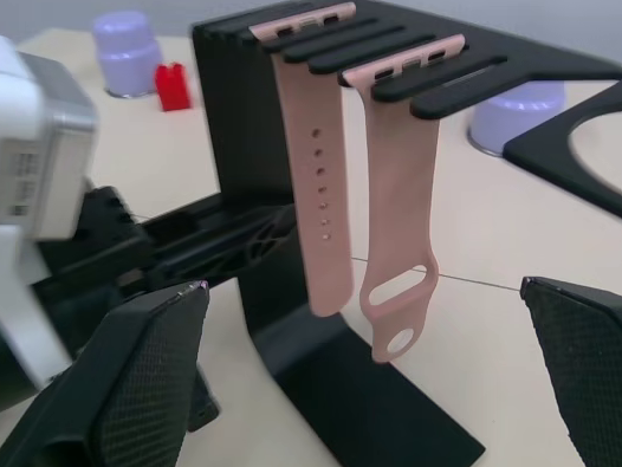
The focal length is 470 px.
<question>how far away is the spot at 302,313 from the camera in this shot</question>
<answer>approx. 25.5 cm</answer>
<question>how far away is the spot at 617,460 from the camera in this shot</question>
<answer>approx. 6.9 cm</answer>
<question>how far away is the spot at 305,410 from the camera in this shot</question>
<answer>approx. 22.1 cm</answer>
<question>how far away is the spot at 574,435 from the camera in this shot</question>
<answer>approx. 8.2 cm</answer>
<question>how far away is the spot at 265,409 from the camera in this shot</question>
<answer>approx. 22.6 cm</answer>
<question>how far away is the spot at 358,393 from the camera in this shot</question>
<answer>approx. 22.5 cm</answer>
